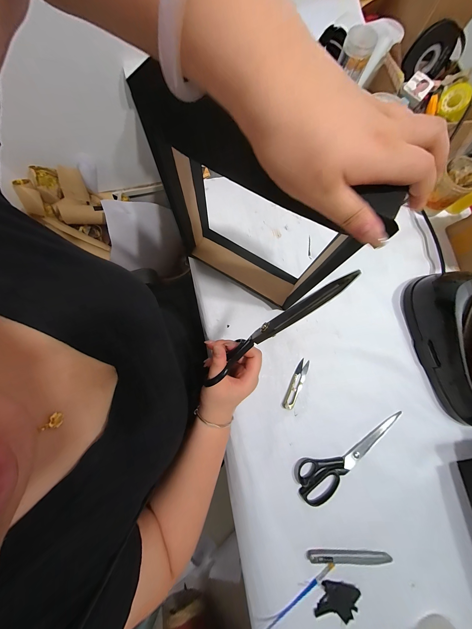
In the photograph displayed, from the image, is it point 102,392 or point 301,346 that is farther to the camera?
point 301,346

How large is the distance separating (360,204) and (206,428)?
1.095 ft

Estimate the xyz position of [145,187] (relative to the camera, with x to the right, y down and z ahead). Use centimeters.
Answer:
(-37.5, -52.4, 88.4)

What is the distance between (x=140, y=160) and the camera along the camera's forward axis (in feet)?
2.547

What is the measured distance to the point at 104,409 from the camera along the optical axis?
21.2 centimetres

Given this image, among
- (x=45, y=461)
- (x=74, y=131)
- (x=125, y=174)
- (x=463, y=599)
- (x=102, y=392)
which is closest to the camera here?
(x=45, y=461)

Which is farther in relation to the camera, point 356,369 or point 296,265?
point 296,265

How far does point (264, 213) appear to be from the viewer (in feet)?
1.604

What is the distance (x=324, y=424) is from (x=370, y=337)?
0.202m

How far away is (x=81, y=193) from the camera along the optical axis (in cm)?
74.8

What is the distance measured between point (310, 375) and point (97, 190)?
99.7 cm

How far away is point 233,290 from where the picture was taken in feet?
1.529

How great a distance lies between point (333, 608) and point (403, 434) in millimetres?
309

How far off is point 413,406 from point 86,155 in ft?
3.733

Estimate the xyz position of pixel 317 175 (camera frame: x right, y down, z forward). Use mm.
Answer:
(53, -91, 139)

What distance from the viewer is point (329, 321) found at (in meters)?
0.451

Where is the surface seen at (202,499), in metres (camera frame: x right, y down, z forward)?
(-0.051, 0.282, 0.326)

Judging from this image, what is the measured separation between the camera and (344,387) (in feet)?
1.410

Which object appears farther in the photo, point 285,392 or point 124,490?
point 285,392

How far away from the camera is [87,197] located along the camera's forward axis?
773 millimetres

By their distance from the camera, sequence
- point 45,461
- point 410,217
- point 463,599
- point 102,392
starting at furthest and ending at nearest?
point 410,217
point 463,599
point 102,392
point 45,461

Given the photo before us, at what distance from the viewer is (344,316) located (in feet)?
1.495

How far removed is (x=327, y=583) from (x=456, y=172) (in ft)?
2.738
